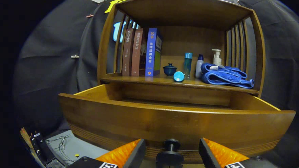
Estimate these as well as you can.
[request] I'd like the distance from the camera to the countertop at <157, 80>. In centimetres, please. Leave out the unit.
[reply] 35.1
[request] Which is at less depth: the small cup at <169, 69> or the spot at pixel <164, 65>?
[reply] small cup at <169, 69>
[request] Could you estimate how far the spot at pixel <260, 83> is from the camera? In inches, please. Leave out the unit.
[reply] 8.4
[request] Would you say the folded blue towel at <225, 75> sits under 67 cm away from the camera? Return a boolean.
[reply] True
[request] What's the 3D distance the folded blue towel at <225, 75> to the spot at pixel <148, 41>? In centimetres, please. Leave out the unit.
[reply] 37.0
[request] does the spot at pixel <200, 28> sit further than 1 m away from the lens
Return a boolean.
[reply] False
